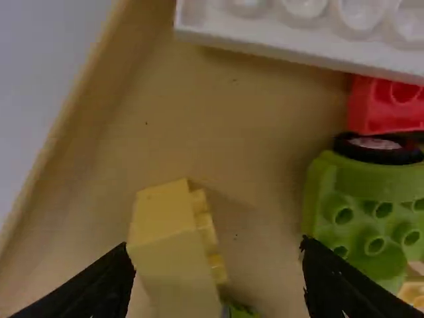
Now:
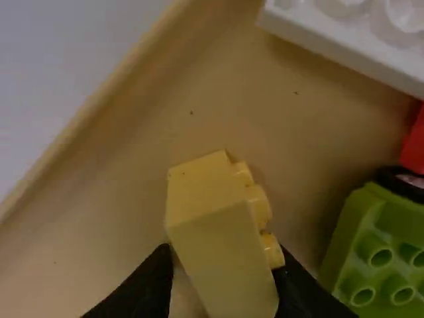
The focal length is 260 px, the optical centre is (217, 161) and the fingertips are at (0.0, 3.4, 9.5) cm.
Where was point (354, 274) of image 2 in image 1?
[324, 235]
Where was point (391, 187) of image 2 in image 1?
[344, 152]
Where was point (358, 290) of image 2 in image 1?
[332, 248]
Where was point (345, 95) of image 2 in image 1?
[283, 79]
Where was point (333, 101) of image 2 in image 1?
[273, 86]
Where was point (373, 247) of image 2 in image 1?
[335, 208]
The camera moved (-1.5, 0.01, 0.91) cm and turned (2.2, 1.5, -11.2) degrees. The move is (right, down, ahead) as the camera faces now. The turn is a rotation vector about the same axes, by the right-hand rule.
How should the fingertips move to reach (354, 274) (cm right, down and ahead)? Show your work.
Match in image 1: (324, 235)
Lens distortion: small
Corrected for the turn = (324, 235) rotated by (-2.2, -1.5, 11.2) degrees = (300, 264)
Shift in x = 300 - 354 = -54 px
Pixels from centre = 300 - 217 = 83 px
Depth = (focal length × move right - pixels from centre × move ahead) / shift = (260 × (-1.5) - 83 × 0.91) / (-54) = (-390 - 75.53) / (-54) = -465.53 / (-54) = 8.6 cm
Right of the camera = (x - centre x) × depth / focal length = (354 - 217) × 8.6 / 260 = 4.5 cm
Down from the camera = (y - centre y) × depth / focal length = (274 - 161) × 8.6 / 260 = 3.7 cm
Offset = (right, down, depth) - fingertips = (4.5, 3.7, 8.6) - (0.0, 3.4, 9.5) = (4.5, 0.3, -0.9) cm
Would closing now pinch that exact spot? maybe
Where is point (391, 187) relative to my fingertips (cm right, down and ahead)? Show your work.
Match in image 1: (344, 152)
Lens distortion: small
Corrected for the turn = (344, 152) rotated by (-2.2, -1.5, 11.2) degrees = (334, 186)
Shift in x = 334 - 391 = -57 px
Pixels from centre = 334 - 217 = 117 px
Depth = (focal length × move right - pixels from centre × move ahead) / shift = (260 × (-1.5) - 117 × 0.91) / (-57) = (-390 - 106.47) / (-57) = -496.47 / (-57) = 8.7 cm
Right of the camera = (x - centre x) × depth / focal length = (391 - 217) × 8.7 / 260 = 5.8 cm
Down from the camera = (y - centre y) × depth / focal length = (187 - 161) × 8.7 / 260 = 0.9 cm
Offset = (right, down, depth) - fingertips = (5.8, 0.9, 8.7) - (0.0, 3.4, 9.5) = (5.8, -2.5, -0.8) cm
Would closing now pinch that exact spot? no
